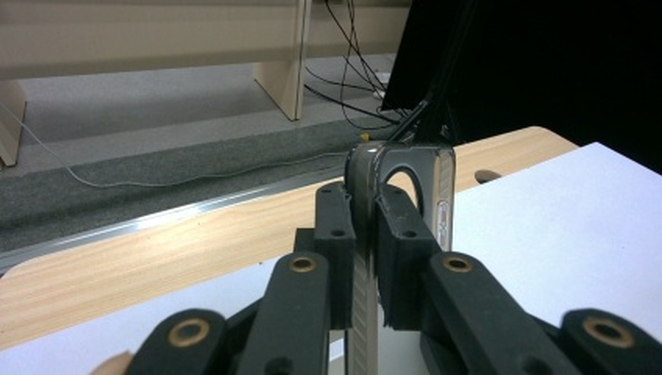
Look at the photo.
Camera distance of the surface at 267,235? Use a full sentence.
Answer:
The image puts the surface at 267,235 at a depth of 13.7 inches.
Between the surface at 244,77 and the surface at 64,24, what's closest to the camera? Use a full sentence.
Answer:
From the camera's viewpoint, the closer of the surface at 244,77 and the surface at 64,24 is the surface at 64,24.
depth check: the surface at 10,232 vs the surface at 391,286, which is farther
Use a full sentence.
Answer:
Of the surface at 10,232 and the surface at 391,286, the one sitting further away is the surface at 10,232.
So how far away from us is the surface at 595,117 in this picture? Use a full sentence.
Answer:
The camera sees the surface at 595,117 at a depth of 39.7 inches.
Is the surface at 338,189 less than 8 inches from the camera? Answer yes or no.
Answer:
yes
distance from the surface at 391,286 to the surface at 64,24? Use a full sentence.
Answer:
The estimated distance from the surface at 64,24 to the surface at 391,286 is 57.1 inches.
